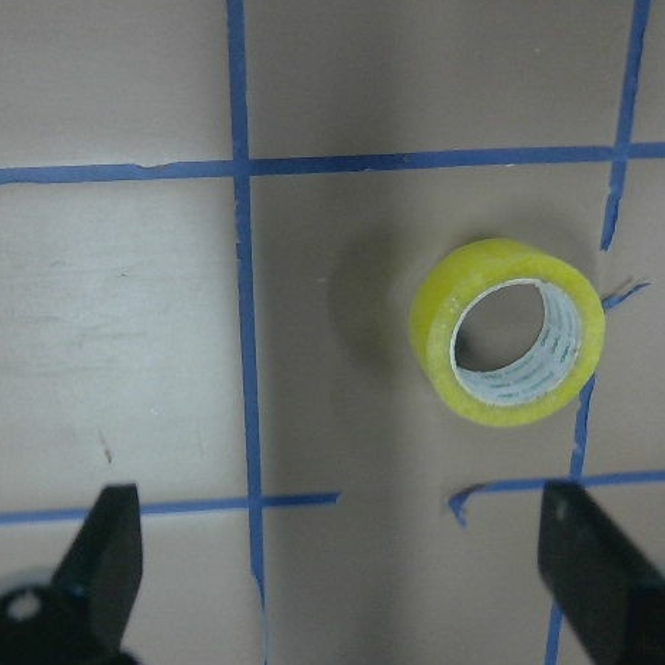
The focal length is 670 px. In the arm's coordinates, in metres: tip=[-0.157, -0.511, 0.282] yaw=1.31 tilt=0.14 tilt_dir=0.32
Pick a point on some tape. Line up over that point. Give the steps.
Tape: pixel (522, 392)
Spot straight below the gripper: (284, 253)
Gap right in the image ≈ 0.151 m
Gap up in the image ≈ -0.089 m
Image right, in the arm's axes = (cos(yaw), sin(yaw)) = (cos(1.31), sin(1.31)) = (0.258, 0.966)
Image up, in the arm's axes = (-sin(yaw), cos(yaw)) = (-0.966, 0.258)
Move = gap right × image right + gap up × image up = 0.151 × (0.258, 0.966) + (-0.089) × (-0.966, 0.258) = (0.125, 0.123) m
New position = tip + move = (-0.157, -0.511) + (0.125, 0.123) = (-0.032, -0.388) m
Length of the move = √(0.125² + 0.123²) = 0.175 m
Lined up already (within 0.02 m)? 0.175 ≥ 0.02, so no
